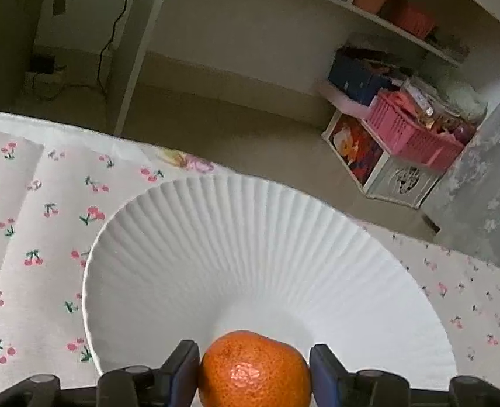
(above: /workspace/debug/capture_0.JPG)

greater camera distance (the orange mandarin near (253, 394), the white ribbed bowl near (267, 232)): white ribbed bowl
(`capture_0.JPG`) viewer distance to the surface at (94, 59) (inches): 41.5
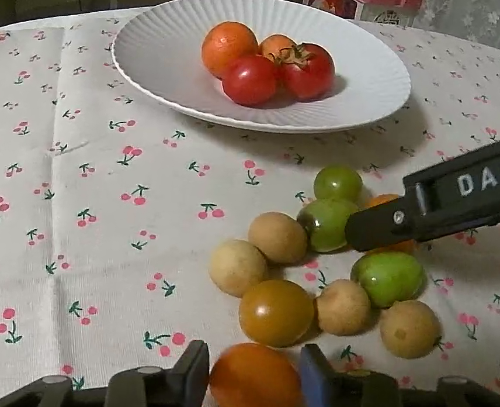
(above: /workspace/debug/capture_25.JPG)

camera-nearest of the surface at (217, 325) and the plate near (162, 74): surface at (217, 325)
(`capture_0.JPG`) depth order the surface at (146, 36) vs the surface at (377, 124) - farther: surface at (377, 124)
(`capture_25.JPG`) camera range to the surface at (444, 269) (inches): 9.0
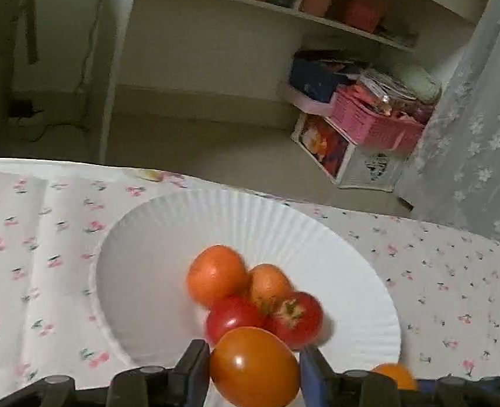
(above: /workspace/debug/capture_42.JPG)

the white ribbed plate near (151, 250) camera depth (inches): 11.9
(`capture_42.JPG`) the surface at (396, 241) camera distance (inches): 18.4
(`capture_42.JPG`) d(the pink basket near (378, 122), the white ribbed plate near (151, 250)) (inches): 39.5
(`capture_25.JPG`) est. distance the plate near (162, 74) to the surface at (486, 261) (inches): 9.5
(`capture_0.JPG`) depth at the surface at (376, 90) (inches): 46.9
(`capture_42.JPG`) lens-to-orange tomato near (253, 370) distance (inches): 5.2
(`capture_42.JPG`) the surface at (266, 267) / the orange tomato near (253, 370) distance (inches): 6.7
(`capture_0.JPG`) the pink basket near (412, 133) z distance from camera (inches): 42.3
